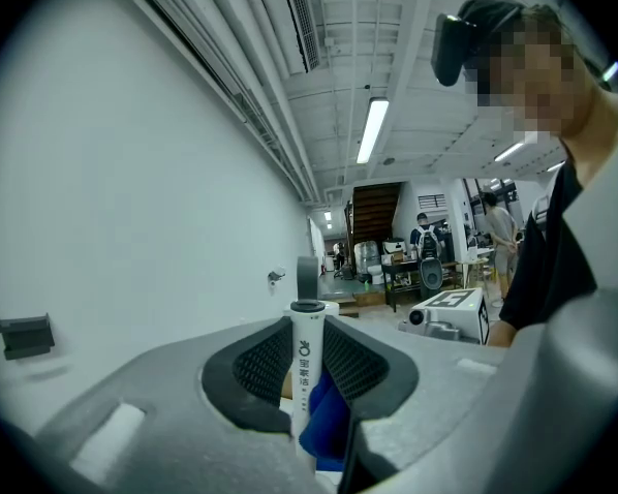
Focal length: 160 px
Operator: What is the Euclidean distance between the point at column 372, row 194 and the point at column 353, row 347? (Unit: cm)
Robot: 421.7
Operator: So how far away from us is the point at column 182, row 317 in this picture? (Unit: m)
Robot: 0.613
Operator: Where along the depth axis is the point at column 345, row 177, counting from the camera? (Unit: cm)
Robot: 317.1
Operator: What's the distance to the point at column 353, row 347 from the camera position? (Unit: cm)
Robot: 7.4
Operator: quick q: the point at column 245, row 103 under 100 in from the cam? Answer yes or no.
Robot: Yes.
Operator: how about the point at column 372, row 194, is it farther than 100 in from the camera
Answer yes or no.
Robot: Yes.
